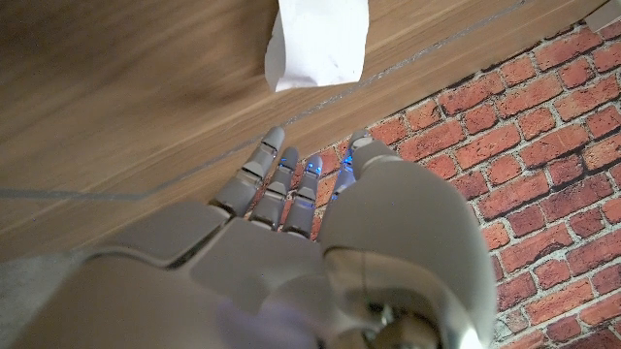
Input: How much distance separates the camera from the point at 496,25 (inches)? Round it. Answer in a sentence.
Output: The camera is separated from the point at 496,25 by 14 in.
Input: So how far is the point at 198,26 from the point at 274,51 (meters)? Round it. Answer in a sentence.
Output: A straight line from the point at 198,26 to the point at 274,51 would be 0.05 m long.
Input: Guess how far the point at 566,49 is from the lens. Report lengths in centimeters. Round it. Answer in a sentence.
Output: The point at 566,49 has a depth from the camera of 59 cm.
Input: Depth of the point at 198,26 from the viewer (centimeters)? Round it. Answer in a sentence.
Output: The point at 198,26 is at a depth of 14 cm.
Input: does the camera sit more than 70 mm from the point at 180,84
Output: Yes
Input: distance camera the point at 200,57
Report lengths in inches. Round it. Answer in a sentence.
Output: Looking through the camera, the point at 200,57 is about 6 in away.
